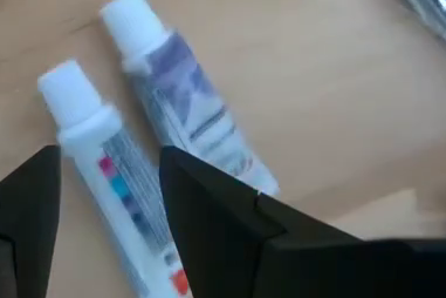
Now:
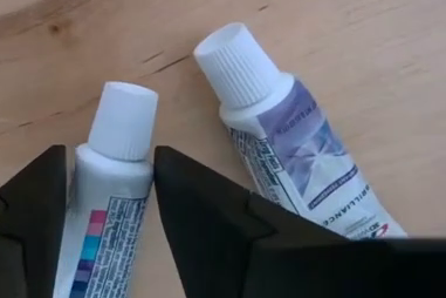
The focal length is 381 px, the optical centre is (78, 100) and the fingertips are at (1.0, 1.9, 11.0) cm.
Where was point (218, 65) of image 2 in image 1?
[117, 21]
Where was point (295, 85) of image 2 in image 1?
[174, 34]
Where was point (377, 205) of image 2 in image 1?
[243, 142]
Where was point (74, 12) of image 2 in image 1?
out of view
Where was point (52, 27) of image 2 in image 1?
out of view
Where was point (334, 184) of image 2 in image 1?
[210, 121]
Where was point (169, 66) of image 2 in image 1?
[80, 29]
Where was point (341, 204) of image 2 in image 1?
[216, 139]
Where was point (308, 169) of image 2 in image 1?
[187, 105]
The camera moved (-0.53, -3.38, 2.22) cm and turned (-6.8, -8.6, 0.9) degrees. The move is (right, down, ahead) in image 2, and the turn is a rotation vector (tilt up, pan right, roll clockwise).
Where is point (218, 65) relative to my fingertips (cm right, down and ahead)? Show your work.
Match in image 1: (117, 21)
Lens distortion: small
Without the rotation = (117, 21) rotated by (6.8, 8.6, -0.9) degrees = (177, -32)
Disparity in y = -32 − 65 = -97 px
Pixels from centre = -32 − 100 = -132 px
Depth = (focal length × move down − pixels from centre × move ahead) / disparity = (381 × (-3.38) − (-132) × 2.22) / (-97) = (-1287.78 − (-293.04)) / (-97) = -994.74 / (-97) = 10.3 cm
Right of the camera = (x − centre x) × depth / focal length = (218 − 78) × 10.3 / 381 = 3.8 cm
Down from the camera = (y − centre y) × depth / focal length = (65 − 100) × 10.3 / 381 = -0.9 cm
From the fingertips = (right, down, depth) − fingertips = (3.8, -0.9, 10.3) − (1.0, 1.9, 11.0) = (2.8, -2.8, -0.7) cm
Would the fingertips close on that exact spot? no
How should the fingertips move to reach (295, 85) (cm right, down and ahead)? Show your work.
Match in image 1: (174, 34)
Lens distortion: small
Without the rotation = (174, 34) rotated by (6.8, 8.6, -0.9) degrees = (240, -21)
Disparity in y = -21 − 85 = -106 px
Pixels from centre = -21 − 100 = -121 px
Depth = (focal length × move down − pixels from centre × move ahead) / disparity = (381 × (-3.38) − (-121) × 2.22) / (-106) = (-1287.78 − (-268.62)) / (-106) = -1019.16 / (-106) = 9.6 cm
Right of the camera = (x − centre x) × depth / focal length = (295 − 78) × 9.6 / 381 = 5.5 cm
Down from the camera = (y − centre y) × depth / focal length = (85 − 100) × 9.6 / 381 = -0.4 cm
From the fingertips = (right, down, depth) − fingertips = (5.5, -0.4, 9.6) − (1.0, 1.9, 11.0) = (4.5, -2.3, -1.4) cm
Would the fingertips close on that exact spot? no
